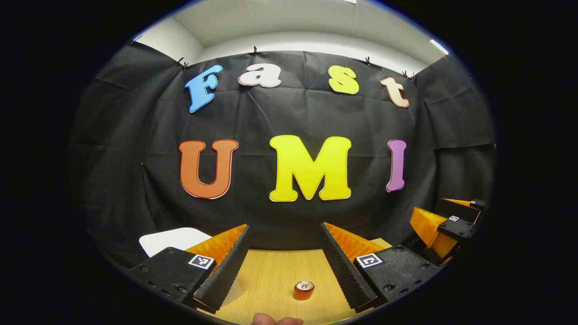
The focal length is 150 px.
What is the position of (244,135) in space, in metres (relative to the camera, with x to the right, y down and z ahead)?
(-0.180, -0.144, 0.567)

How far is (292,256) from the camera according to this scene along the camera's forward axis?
543 mm

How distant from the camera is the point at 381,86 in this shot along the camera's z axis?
1.896 ft

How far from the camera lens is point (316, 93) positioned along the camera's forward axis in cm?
58.5

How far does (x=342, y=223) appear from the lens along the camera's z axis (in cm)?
54.2

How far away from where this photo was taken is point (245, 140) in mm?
563

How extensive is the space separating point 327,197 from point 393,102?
2.170ft

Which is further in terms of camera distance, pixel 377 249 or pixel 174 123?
pixel 174 123

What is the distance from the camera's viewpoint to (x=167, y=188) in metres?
0.514

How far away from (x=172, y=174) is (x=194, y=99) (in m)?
0.458

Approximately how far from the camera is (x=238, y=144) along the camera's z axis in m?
0.563

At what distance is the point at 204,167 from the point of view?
54.8cm

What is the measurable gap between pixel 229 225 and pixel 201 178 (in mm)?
257

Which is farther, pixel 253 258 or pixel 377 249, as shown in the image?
pixel 253 258

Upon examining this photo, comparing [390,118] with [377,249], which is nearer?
[377,249]

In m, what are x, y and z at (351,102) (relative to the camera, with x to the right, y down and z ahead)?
(0.307, -0.351, 0.592)

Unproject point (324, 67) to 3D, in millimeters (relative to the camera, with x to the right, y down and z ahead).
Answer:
(202, -620, 603)

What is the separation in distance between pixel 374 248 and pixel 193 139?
739mm

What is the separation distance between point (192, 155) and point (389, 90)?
1.097 meters

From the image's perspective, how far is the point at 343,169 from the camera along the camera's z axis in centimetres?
54.1

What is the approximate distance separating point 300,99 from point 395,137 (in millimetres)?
477
